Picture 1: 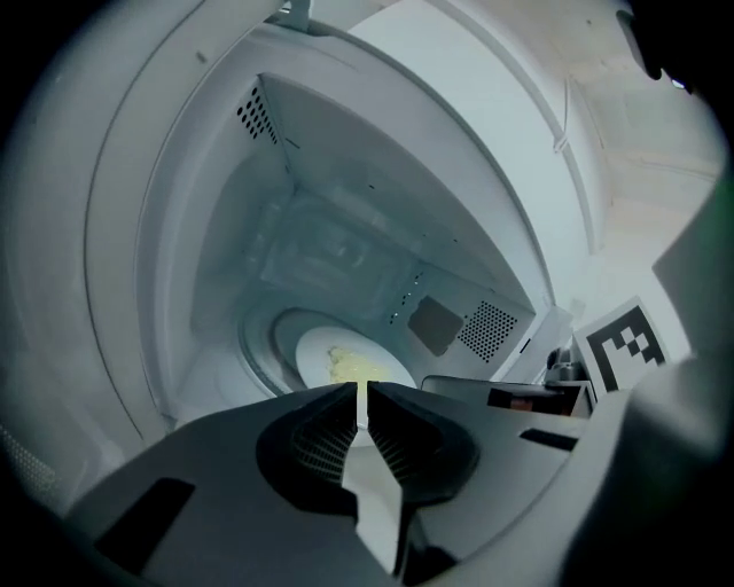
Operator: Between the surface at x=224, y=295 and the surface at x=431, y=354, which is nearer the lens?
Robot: surface at x=224, y=295
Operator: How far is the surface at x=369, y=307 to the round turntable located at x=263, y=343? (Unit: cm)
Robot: 25.8
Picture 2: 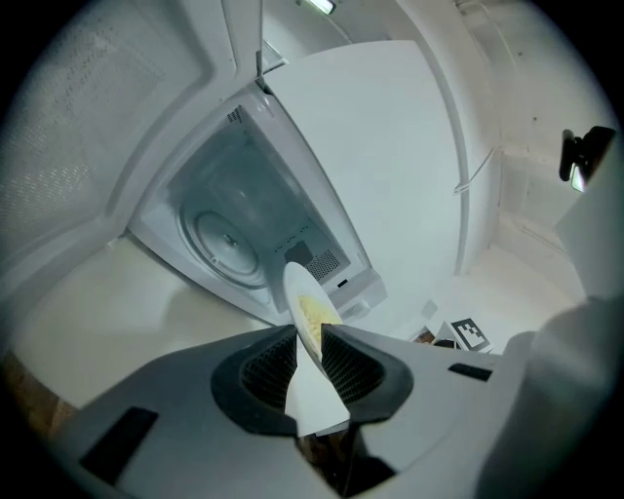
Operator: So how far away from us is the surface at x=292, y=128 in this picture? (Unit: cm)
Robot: 13.0
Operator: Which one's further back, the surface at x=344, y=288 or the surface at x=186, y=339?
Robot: surface at x=344, y=288
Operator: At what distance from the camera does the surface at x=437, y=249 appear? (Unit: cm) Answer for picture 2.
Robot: 101.3
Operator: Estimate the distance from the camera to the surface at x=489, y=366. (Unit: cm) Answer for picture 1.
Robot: 17.8
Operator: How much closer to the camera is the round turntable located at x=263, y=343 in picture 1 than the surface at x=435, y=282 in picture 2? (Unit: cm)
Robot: 113.0
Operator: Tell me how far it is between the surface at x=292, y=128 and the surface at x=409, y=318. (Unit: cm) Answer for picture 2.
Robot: 206.2
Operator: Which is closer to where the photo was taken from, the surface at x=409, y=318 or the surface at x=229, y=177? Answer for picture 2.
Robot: surface at x=229, y=177
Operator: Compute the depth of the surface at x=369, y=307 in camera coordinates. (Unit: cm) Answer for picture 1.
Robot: 39.2
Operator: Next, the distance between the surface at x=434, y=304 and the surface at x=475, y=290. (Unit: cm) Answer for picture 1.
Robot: 7.8
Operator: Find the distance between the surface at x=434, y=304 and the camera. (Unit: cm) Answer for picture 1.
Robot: 29.3
